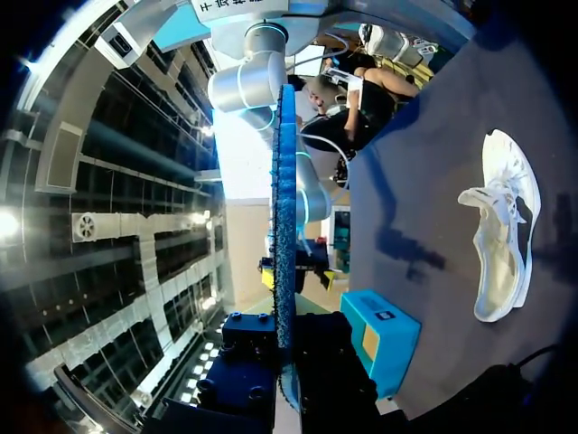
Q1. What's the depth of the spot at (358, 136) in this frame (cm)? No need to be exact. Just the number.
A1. 119

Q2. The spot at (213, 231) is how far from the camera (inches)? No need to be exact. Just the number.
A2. 258

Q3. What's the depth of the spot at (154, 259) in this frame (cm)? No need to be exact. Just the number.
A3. 388

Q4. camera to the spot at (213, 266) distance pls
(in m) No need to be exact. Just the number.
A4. 6.60

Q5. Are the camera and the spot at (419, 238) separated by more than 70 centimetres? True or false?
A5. false

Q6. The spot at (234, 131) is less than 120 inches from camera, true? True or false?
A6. true

